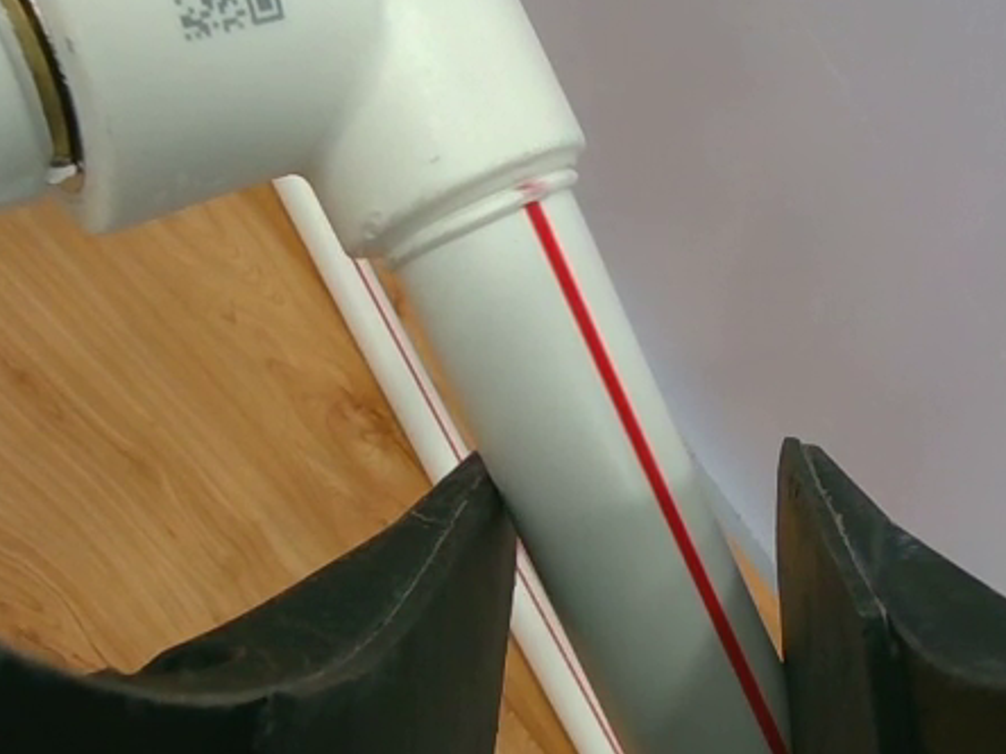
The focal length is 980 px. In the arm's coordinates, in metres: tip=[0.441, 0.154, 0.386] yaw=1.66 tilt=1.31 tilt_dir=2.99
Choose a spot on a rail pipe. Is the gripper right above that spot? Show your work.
Rail pipe: at (597, 474)
Going straight down, the gripper lands at: (52, 616)
Gap right in the image ≈ -0.020 m (measured in the arm's xy plane; from this camera angle, the point appears right of the landing spot)
Gap up in the image ≈ -0.007 m (measured in the arm's xy plane; from this camera angle, the point appears above the landing spot)
Image right, in the arm's axes = (cos(yaw), sin(yaw)) = (cos(1.66), sin(1.66)) = (-0.089, 0.996)
Image up, in the arm's axes = (-sin(yaw), cos(yaw)) = (-0.996, -0.089)
Move = gap right × image right + gap up × image up = -0.020 × (-0.089, 0.996) + (-0.007) × (-0.996, -0.089) = (0.009, -0.019) m
Goal = tip + move = (0.441, 0.154) + (0.009, -0.019) = (0.450, 0.135) m
Distance to move = √(0.009² + (-0.019)²) = 0.021 m
Lined up (within 0.02 m)? 0.021 ≥ 0.02, so no
